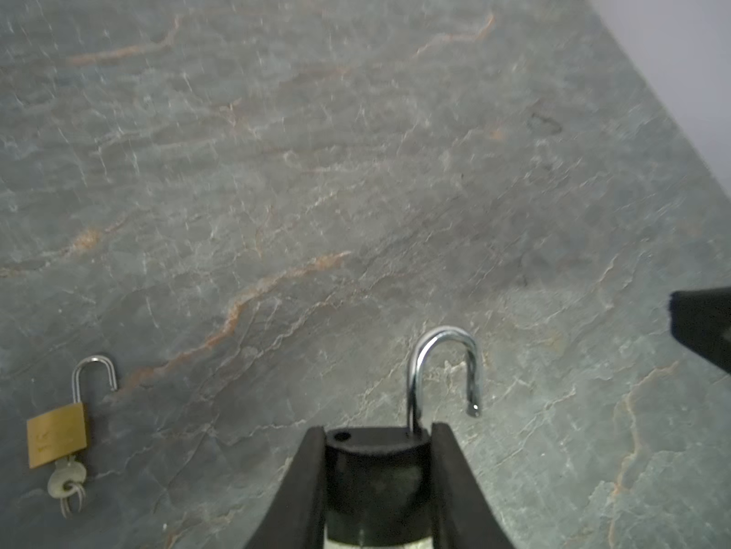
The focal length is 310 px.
Prompt: What depth would a depth sensor at the camera report for the point at (718, 80)?
Response: Looks like 39.8 centimeters.

Prompt: What depth would a depth sensor at the camera report for the point at (121, 411)?
Response: Looks like 19.0 centimeters.

Prompt: What depth would a depth sensor at the camera report for the point at (487, 193)?
Response: Looks like 30.6 centimeters.

Prompt: What depth would a depth sensor at the camera report for the point at (28, 24)?
Response: Looks like 27.3 centimeters.

Prompt: What depth would a depth sensor at the camera report for the point at (7, 223)?
Response: Looks like 21.4 centimeters.

Prompt: What depth would a depth sensor at the camera report for the point at (265, 384)?
Response: Looks like 20.9 centimeters.

